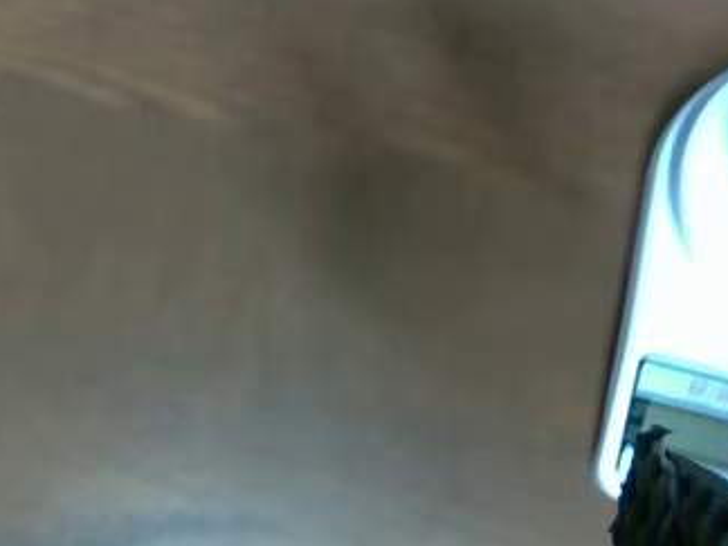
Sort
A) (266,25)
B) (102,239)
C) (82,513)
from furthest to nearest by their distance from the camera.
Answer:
1. (266,25)
2. (102,239)
3. (82,513)

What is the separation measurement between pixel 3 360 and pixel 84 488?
0.243 feet

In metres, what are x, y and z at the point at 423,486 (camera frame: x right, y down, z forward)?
(0.026, 0.097, 0.342)

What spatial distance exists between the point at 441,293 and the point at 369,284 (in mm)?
35

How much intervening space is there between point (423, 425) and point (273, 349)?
0.258 ft

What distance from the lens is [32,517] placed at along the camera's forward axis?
0.330m

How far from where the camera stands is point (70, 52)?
374mm

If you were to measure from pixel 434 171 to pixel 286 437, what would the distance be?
14.8cm

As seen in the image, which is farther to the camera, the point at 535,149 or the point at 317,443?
the point at 535,149

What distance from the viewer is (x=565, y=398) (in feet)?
1.158

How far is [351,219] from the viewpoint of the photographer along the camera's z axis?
36.4 centimetres

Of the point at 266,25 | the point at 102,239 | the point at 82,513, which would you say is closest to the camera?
the point at 82,513

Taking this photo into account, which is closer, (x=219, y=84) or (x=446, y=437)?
(x=446, y=437)

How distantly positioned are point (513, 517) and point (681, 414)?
0.086 metres

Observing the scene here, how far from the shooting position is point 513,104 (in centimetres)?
37.9

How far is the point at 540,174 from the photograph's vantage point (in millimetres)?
372

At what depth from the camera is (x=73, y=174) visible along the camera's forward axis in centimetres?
36.1

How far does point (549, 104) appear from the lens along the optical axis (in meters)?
0.380

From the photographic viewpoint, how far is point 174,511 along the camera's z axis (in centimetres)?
33.4

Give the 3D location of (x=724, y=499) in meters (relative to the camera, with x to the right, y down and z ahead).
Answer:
(0.039, 0.025, 0.086)

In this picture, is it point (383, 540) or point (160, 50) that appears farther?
point (160, 50)

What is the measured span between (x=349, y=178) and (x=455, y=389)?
0.114m

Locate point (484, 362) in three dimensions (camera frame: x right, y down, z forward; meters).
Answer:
(0.055, 0.042, 0.354)
